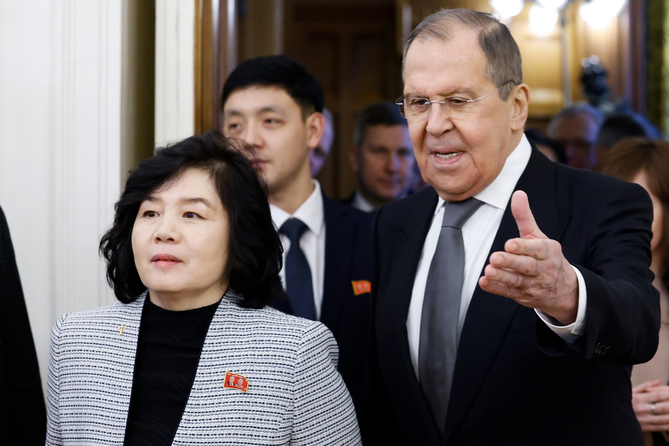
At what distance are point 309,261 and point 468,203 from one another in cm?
77

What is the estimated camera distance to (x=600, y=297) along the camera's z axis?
1.33 meters

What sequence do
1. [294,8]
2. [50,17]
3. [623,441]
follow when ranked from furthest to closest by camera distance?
[294,8]
[50,17]
[623,441]

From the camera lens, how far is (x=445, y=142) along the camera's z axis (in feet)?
6.05

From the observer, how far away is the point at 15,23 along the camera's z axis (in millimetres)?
2303

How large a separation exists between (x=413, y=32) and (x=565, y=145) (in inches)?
114

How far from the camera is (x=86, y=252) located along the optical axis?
2334 mm

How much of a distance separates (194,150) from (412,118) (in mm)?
612

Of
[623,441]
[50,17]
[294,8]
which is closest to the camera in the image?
[623,441]

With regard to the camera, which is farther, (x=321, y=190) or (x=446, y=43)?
(x=321, y=190)

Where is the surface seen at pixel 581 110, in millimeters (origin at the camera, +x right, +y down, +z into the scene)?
(1673, -759, 4680)

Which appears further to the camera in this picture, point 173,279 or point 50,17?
point 50,17

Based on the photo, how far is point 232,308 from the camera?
1.87 m

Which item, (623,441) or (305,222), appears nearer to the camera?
(623,441)

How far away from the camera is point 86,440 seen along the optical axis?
68.7 inches

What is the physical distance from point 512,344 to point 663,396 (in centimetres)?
78

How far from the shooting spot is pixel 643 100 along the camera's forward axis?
6.43 metres

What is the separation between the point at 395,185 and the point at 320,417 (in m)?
2.17

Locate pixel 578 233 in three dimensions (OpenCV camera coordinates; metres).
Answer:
(0.60, 0.03, 1.69)

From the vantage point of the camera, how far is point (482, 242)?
187cm

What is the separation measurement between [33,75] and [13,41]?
13 cm

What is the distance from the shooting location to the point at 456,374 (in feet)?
5.62

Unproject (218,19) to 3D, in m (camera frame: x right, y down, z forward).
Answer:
(-0.46, -0.80, 2.72)
